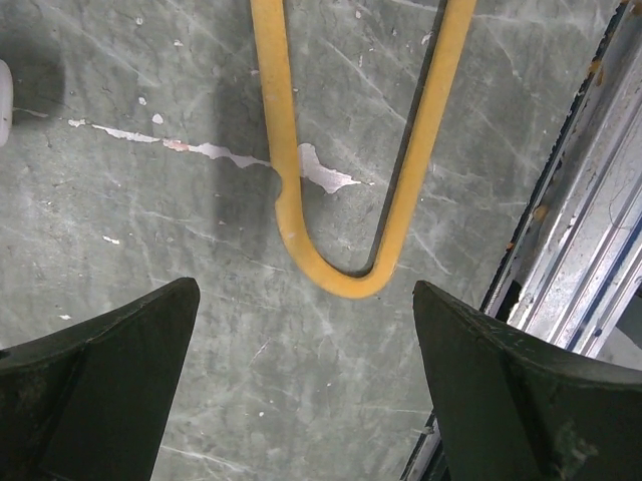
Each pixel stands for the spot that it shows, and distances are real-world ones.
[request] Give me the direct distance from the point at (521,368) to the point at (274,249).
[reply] About 13.8 centimeters
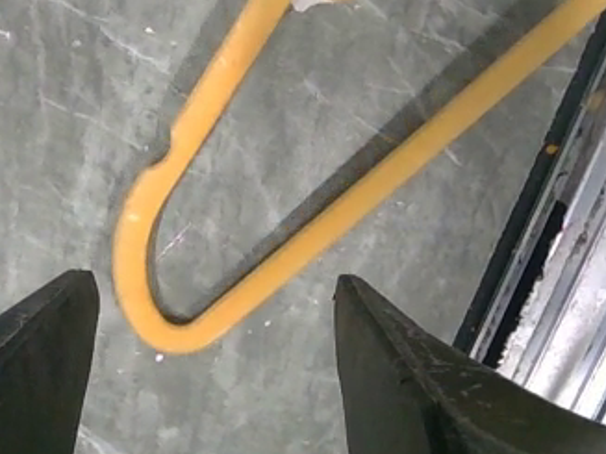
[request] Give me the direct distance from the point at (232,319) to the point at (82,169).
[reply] About 8.2 centimeters
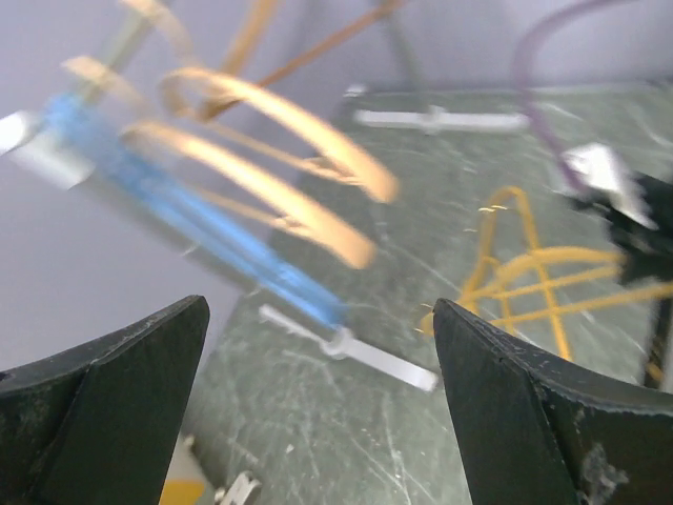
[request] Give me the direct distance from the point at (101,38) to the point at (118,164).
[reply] About 35.4 centimeters
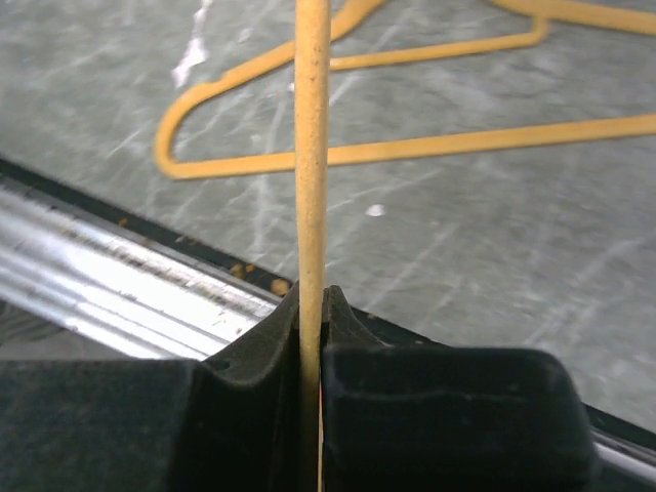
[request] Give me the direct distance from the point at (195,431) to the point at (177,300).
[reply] About 31.2 centimeters
